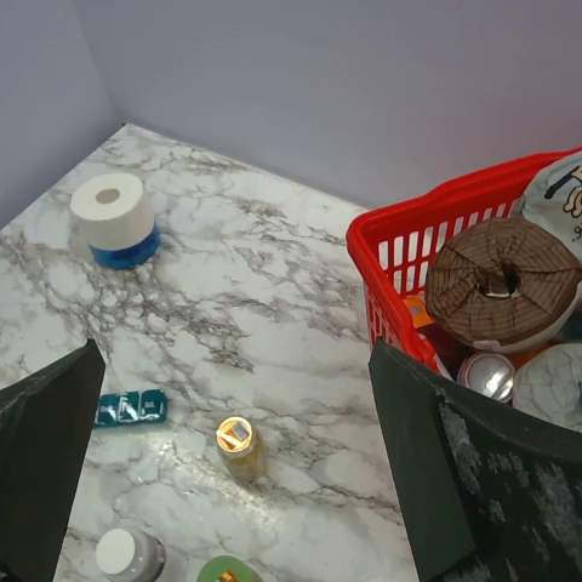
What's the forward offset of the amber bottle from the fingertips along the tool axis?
10.9 centimetres
